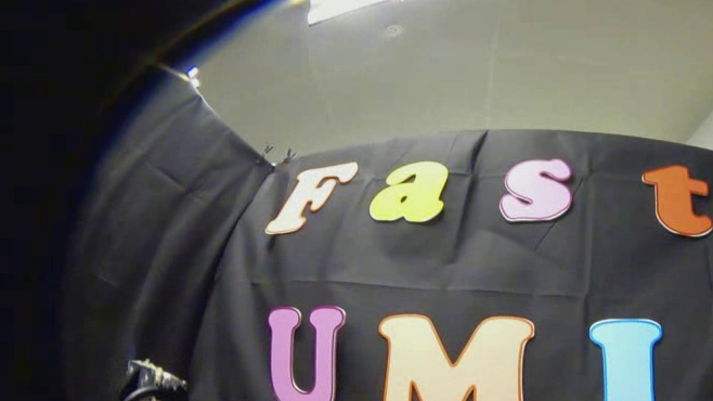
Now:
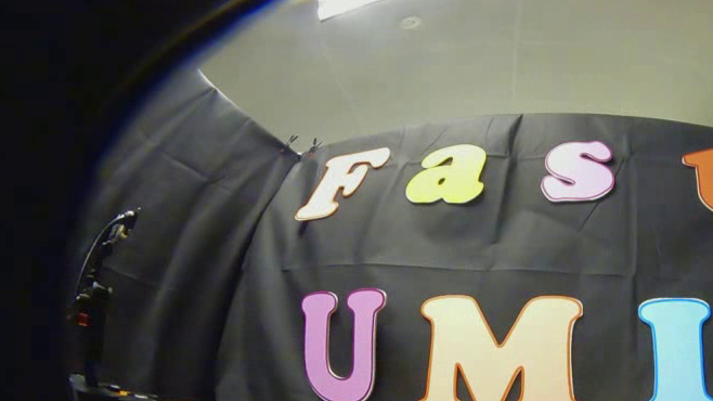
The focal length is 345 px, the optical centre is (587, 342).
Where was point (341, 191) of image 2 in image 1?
[309, 205]
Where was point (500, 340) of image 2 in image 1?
[453, 360]
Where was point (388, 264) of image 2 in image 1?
[349, 282]
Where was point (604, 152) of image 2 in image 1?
[563, 170]
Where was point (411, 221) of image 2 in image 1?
[373, 239]
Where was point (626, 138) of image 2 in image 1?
[587, 155]
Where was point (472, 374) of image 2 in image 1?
[427, 392]
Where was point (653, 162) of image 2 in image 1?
[613, 180]
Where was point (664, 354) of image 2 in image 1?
[615, 375]
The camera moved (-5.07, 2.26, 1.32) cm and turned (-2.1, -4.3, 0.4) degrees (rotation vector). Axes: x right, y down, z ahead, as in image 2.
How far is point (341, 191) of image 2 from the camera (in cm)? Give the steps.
In image 1: (309, 205)
Lens distortion: too large to triangulate
Estimated depth ≈ 76.7 cm
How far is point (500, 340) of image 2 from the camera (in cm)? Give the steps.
In image 1: (453, 360)
Lens distortion: too large to triangulate
Estimated depth ≈ 72.4 cm
